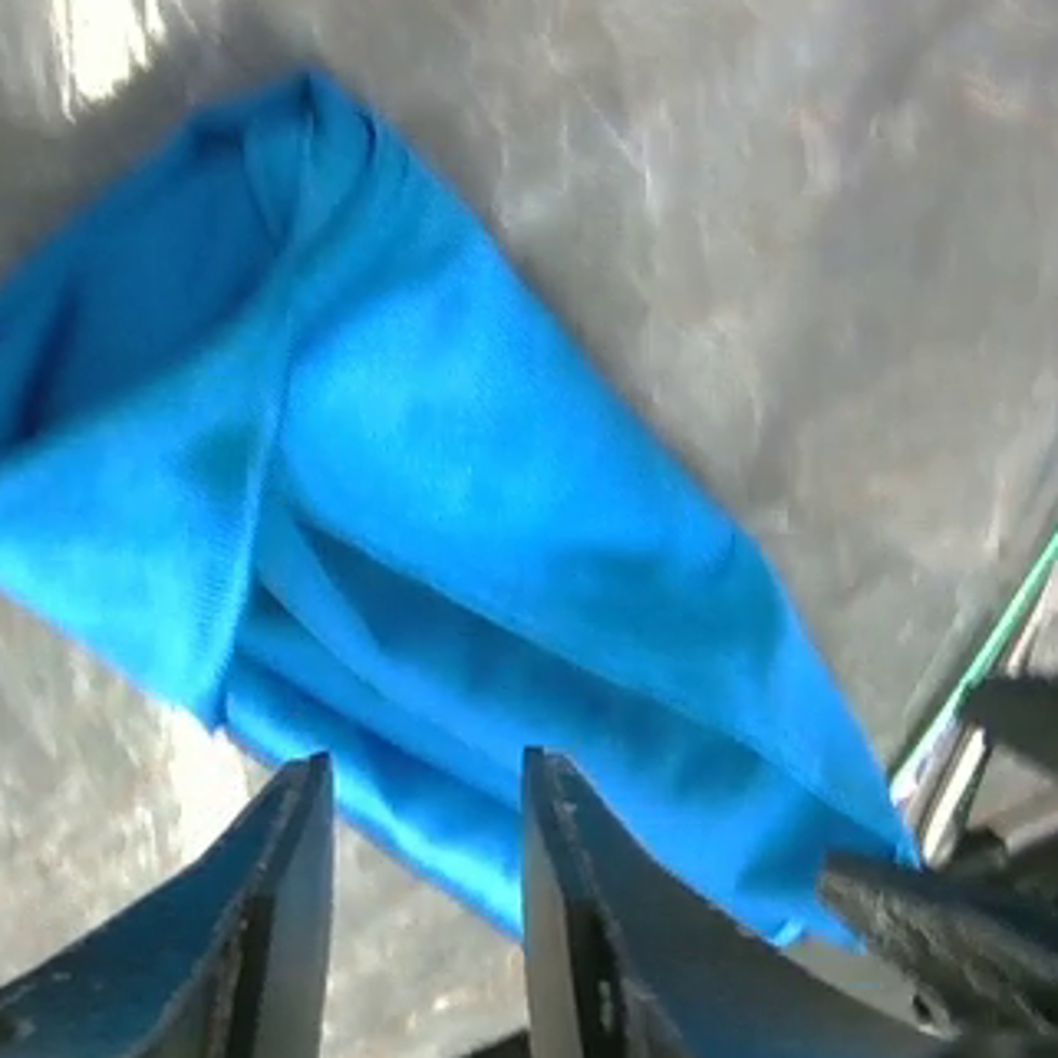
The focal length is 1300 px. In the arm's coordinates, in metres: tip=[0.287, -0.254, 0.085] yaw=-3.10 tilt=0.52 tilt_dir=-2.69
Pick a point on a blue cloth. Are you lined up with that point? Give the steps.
Blue cloth: at (262, 433)
Spot straight below the gripper: (263, 554)
Offset right in the image ~ 0.003 m
Offset up in the image ~ 0.017 m
Image right, in the arm's axes = (cos(yaw), sin(yaw)) = (cos(-3.10), sin(-3.10)) = (-0.999, -0.042)
Image up, in the arm's axes = (-sin(yaw), cos(yaw)) = (0.042, -0.999)
Move = offset right * image right + offset up * image up = 0.003 * (-0.999, -0.042) + 0.017 * (0.042, -0.999) = (-0.002, -0.017) m
New position = tip + move = (0.287, -0.254) + (-0.002, -0.017) = (0.285, -0.271) m
Distance to move = sqrt((-0.002)**2 + (-0.017)**2) = 0.017 m
Lined up (within 0.02 m)? 0.017 < 0.02, so yes
